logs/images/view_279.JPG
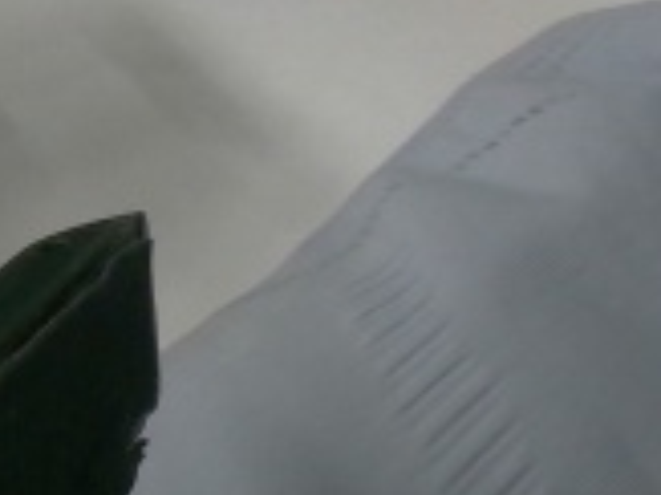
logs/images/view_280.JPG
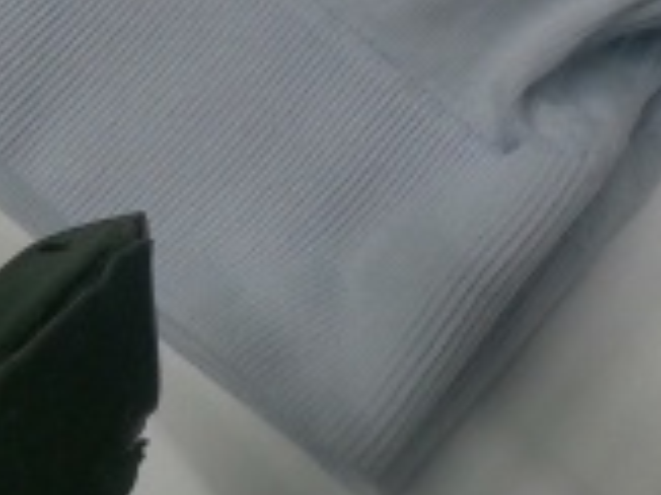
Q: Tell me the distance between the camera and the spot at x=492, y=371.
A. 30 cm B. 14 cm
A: B
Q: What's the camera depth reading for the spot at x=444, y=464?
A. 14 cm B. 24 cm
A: A
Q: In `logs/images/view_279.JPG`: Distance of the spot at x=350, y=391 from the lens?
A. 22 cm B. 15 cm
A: B
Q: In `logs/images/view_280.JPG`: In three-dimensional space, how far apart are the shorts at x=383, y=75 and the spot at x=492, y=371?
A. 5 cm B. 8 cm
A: A
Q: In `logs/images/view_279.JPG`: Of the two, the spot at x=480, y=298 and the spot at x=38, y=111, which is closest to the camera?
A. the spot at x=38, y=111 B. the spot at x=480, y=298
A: B
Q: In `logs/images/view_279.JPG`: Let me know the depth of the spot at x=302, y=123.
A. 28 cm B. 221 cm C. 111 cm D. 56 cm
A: A
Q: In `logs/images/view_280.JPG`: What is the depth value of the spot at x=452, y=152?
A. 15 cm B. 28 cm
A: A
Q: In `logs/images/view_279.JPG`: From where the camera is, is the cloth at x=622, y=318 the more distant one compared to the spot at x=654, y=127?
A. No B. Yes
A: A
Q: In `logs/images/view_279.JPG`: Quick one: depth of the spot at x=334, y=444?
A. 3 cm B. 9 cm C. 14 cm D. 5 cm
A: C
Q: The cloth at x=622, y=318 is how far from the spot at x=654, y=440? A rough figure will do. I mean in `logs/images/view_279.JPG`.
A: 2 cm
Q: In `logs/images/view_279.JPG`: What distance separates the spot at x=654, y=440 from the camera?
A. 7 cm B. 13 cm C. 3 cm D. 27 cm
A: B
